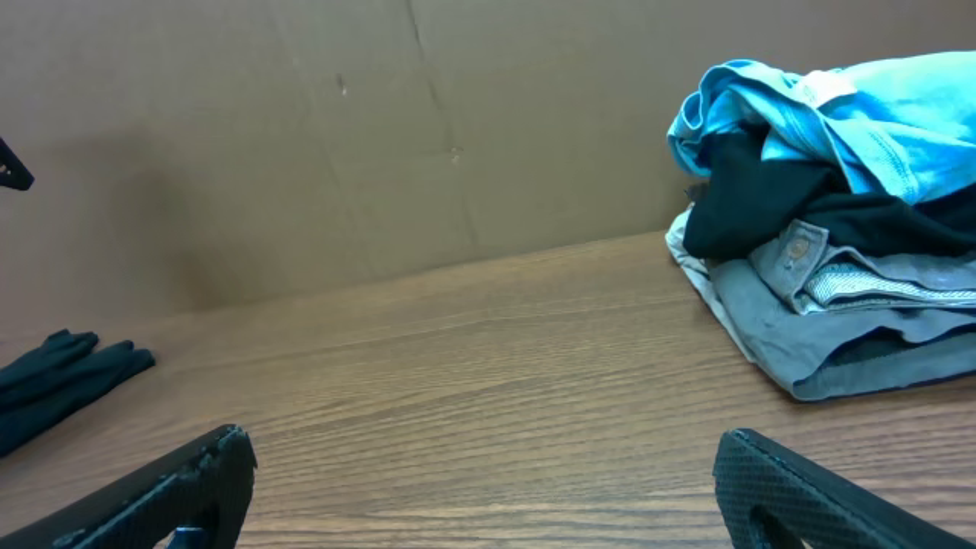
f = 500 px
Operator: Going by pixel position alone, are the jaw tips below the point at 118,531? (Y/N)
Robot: N.
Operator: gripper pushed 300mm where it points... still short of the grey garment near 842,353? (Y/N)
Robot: N.
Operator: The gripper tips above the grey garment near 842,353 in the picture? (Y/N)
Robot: N.
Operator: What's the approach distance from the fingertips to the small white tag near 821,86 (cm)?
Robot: Around 29.5cm.
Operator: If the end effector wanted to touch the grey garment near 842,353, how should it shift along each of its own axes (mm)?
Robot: Right by 220mm; down by 100mm; forward by 184mm.
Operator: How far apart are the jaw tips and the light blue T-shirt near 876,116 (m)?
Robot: Around 0.382m.
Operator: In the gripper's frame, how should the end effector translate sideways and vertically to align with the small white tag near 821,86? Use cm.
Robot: Right by 23.4cm; up by 4.7cm.
